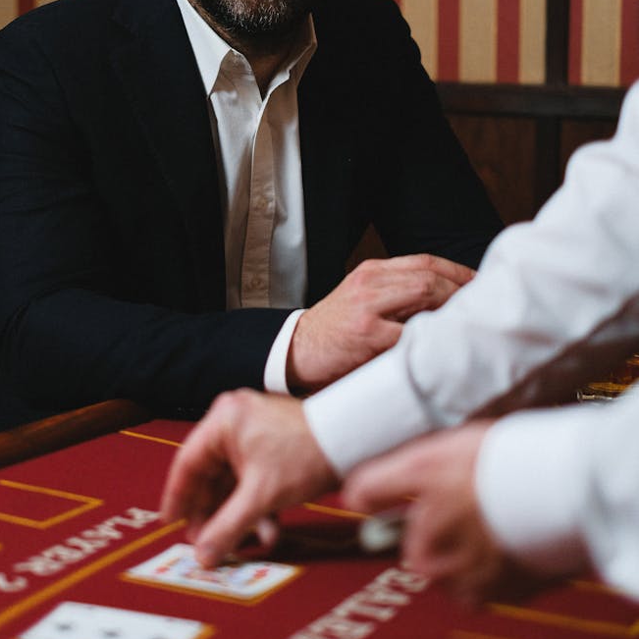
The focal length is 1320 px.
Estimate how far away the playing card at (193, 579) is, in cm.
109.6
